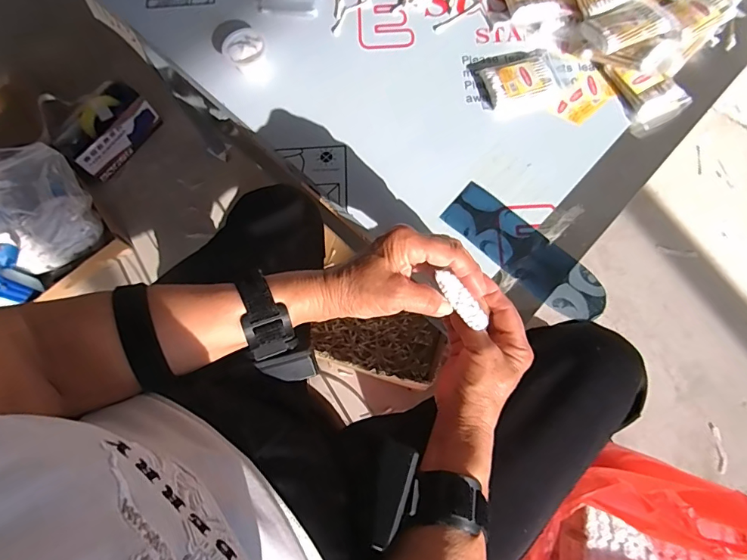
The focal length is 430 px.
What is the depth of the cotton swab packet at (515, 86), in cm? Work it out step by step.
Edge pixels: (484, 90), (551, 73)
True size ≈ 8.3 cm
Size in pixels = √((551 − 484)² + (90 − 73)²) = 69 px
Distance = focal length × true size ÷ size in pixels = 430 × 8.3 ÷ 69 = 51.7 cm
